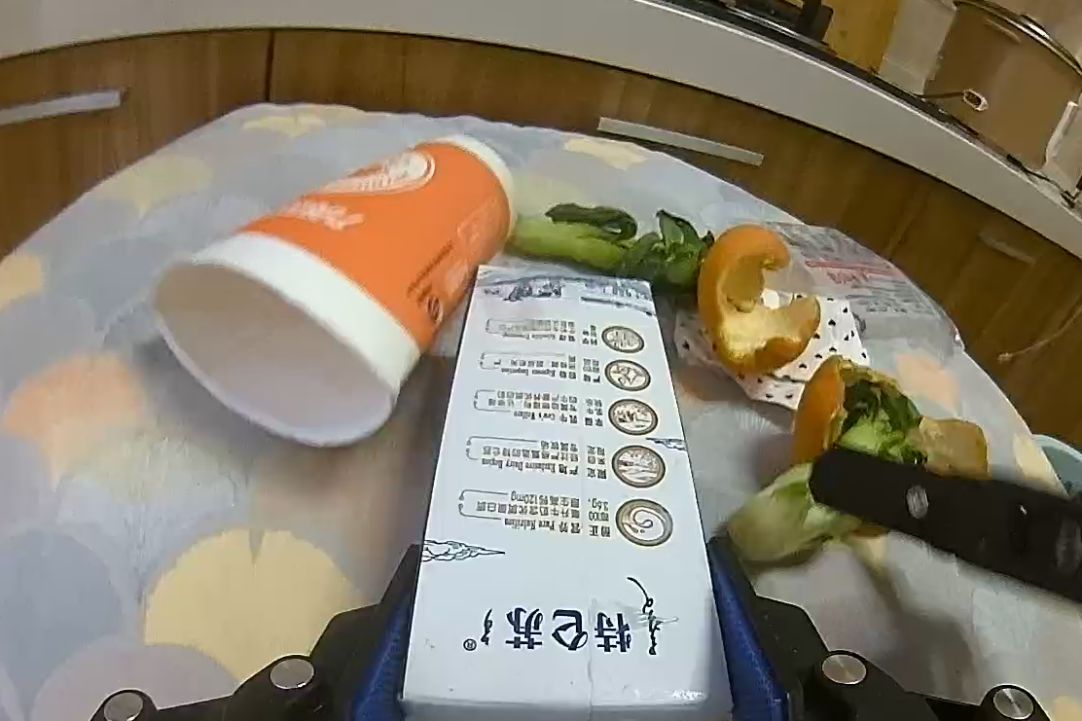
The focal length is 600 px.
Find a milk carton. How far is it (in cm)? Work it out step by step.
Location: (561, 504)
Edge pixels: (428, 510), (704, 532)
Apparent size = √((704 − 428)² + (532 − 510)²) = 277 px
Actual size ≈ 5.3 cm
Depth = focal length × actual size ÷ apparent size = 600 × 5.3 ÷ 277 = 11.5 cm
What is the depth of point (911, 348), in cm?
31.3
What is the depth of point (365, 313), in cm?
13.4
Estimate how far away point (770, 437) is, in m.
0.220
